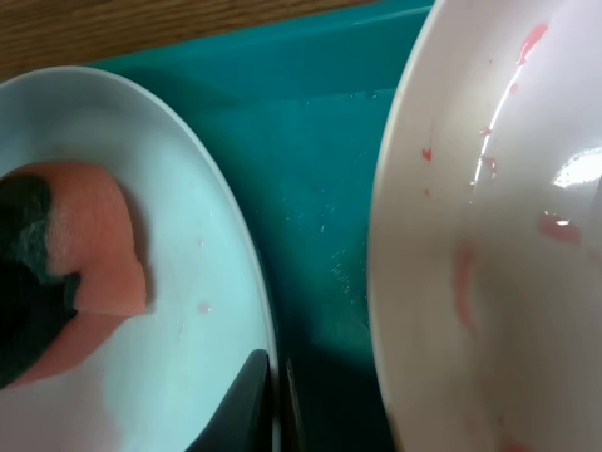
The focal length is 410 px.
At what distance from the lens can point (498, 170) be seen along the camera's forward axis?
81 mm

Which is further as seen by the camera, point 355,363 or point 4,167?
point 4,167

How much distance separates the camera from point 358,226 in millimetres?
104

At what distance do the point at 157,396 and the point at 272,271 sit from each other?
0.153 feet

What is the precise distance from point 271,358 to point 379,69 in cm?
7.5

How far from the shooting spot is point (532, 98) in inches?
3.12

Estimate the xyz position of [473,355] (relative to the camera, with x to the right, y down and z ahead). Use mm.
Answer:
(32, 24, 79)

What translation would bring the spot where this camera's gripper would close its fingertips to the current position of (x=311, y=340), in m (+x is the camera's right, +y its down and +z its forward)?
(0.009, -0.006, 0.008)

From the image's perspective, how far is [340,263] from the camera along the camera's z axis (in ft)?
0.341

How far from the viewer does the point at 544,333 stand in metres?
0.079

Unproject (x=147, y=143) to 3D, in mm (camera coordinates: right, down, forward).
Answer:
(-46, -25, 119)

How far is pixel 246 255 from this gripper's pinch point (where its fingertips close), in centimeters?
2.9

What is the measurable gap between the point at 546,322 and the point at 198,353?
0.079 meters

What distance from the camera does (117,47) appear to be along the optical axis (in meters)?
0.150

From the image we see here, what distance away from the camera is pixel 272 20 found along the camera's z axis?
126 millimetres

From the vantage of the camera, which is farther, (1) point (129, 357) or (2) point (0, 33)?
(2) point (0, 33)

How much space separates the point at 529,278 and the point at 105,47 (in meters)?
0.161

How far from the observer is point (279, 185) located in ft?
0.372

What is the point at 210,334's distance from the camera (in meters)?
0.106

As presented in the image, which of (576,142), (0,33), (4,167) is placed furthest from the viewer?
(0,33)

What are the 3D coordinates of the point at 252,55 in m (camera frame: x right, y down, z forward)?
(-0.014, -0.048, 0.114)

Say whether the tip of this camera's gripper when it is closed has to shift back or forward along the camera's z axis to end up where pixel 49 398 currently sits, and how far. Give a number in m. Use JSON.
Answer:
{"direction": "forward", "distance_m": 0.026}

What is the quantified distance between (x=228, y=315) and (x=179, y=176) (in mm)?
42

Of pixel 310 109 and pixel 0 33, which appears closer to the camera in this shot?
pixel 310 109

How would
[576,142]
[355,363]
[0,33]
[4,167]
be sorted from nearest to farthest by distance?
1. [576,142]
2. [355,363]
3. [4,167]
4. [0,33]

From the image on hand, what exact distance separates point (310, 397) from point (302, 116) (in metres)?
0.075

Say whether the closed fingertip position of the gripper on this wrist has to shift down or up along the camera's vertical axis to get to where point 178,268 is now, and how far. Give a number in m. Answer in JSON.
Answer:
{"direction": "up", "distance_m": 0.023}
